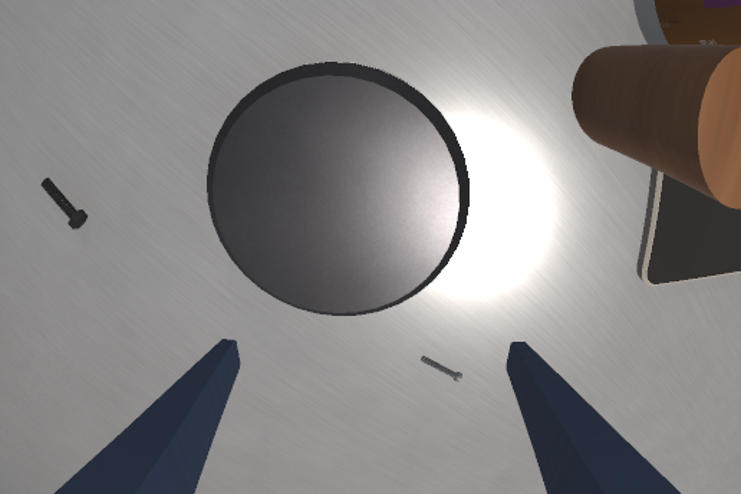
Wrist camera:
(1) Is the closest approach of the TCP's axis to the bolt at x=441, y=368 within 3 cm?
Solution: no
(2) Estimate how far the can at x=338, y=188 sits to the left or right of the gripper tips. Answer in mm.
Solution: Lining my fingers up with the can at x=338, y=188 takes a sideways move of 11 mm left.
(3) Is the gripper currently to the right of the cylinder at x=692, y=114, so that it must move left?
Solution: no
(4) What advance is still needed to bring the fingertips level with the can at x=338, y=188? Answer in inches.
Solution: Along the tool axis, the can at x=338, y=188 sits beyond the tool tip by 1.0 in.
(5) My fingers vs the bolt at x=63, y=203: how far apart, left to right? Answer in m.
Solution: The side offset from the fingertips to the bolt at x=63, y=203 works out to 0.150 m left.
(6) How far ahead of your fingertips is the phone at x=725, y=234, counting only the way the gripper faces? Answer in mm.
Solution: In the gripper's forward direction, the gap from the tips to the phone at x=725, y=234 measures 47 mm.
